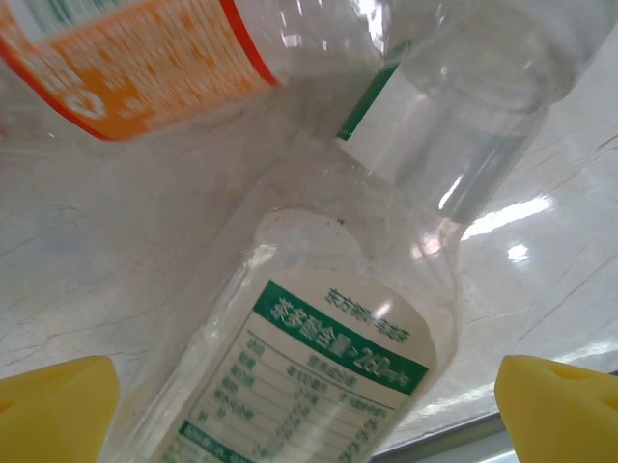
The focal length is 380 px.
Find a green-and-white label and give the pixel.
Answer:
(328,367)

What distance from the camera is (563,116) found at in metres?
0.12

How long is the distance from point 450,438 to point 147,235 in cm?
14.7

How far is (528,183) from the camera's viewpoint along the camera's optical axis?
0.428 feet

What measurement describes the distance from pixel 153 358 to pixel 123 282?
0.03 metres

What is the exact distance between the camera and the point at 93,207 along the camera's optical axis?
0.12 metres

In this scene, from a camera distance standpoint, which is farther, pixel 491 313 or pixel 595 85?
pixel 491 313

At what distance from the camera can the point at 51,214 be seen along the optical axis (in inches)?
4.91

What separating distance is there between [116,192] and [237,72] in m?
0.08

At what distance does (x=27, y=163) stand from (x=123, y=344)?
7.0 centimetres

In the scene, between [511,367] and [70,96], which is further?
[511,367]

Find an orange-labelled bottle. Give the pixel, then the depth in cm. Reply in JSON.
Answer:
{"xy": [146, 58], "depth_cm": 6.3}

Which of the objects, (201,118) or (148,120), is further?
(201,118)

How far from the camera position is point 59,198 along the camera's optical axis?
4.87 inches

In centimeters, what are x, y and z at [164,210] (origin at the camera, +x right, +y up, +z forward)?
(-4.6, 0.7, 12.7)

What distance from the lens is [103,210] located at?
125 mm

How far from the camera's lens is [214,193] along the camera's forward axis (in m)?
0.13

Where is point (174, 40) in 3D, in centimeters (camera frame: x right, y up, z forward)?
(-2.1, 3.1, 6.1)

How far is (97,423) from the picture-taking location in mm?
84
